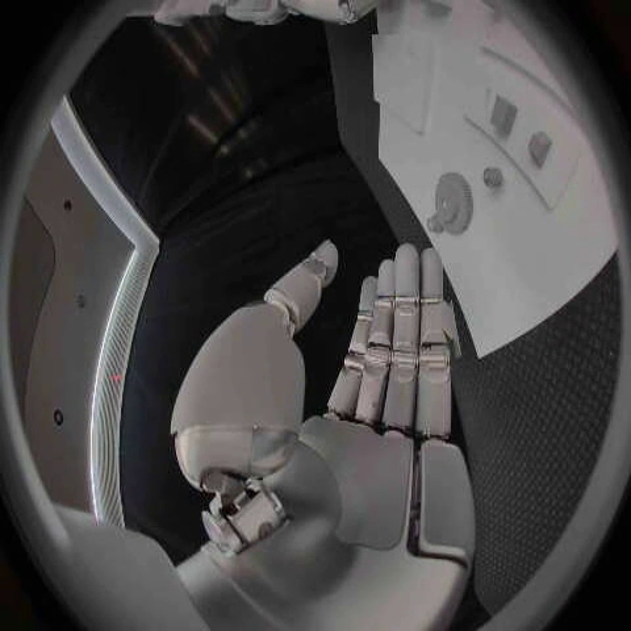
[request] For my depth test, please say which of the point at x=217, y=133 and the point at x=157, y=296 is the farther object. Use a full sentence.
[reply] Of the point at x=217, y=133 and the point at x=157, y=296, the one farther from the camera is the point at x=157, y=296.
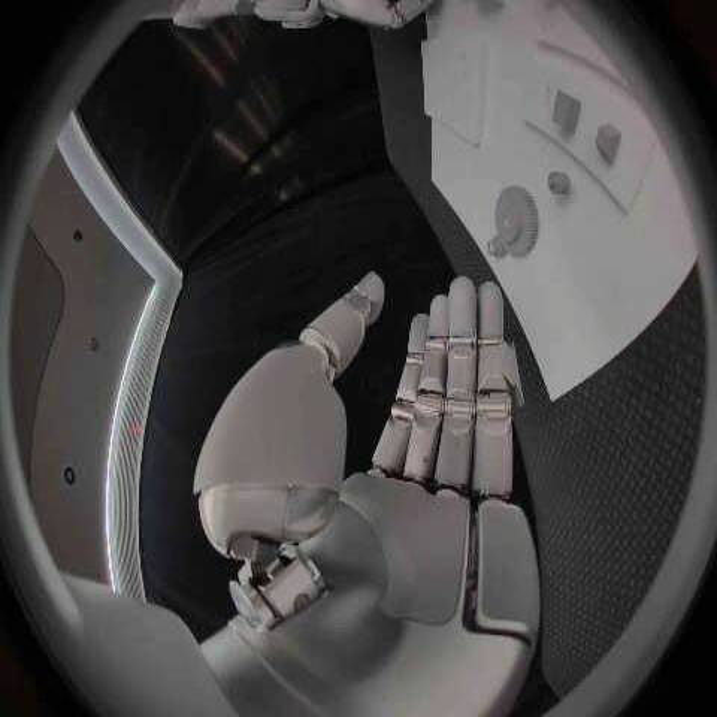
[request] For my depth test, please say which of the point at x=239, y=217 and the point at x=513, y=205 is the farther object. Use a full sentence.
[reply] Of the point at x=239, y=217 and the point at x=513, y=205, the one farther from the camera is the point at x=239, y=217.
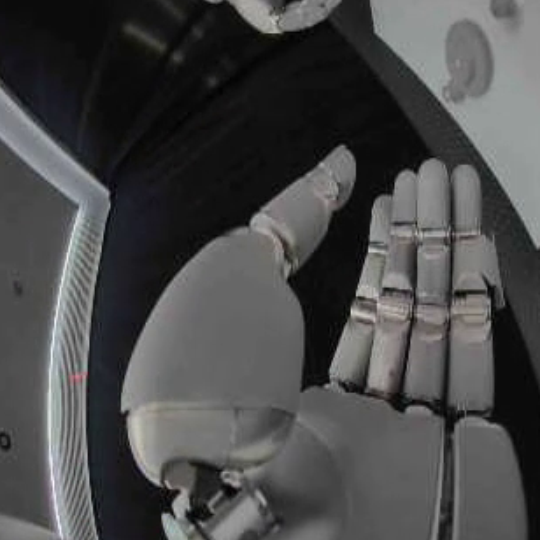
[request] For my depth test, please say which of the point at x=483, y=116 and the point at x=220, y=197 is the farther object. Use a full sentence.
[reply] Of the point at x=483, y=116 and the point at x=220, y=197, the one farther from the camera is the point at x=220, y=197.
